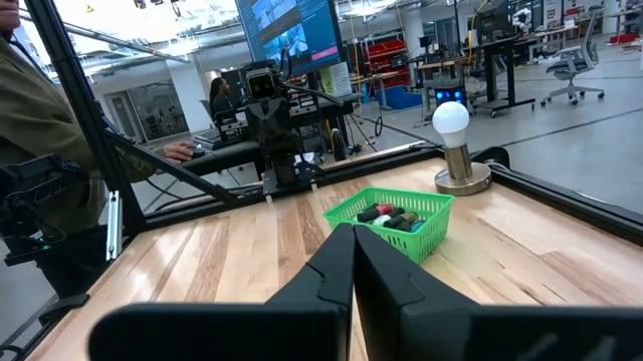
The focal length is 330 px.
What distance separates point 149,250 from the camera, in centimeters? approximately 62.4 cm
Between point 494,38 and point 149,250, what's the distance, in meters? approximately 4.123 m
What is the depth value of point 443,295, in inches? approximately 2.4 in
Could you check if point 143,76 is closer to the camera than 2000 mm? no
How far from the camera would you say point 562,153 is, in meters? approximately 2.711 m
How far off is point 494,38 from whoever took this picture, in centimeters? approximately 359.8 cm
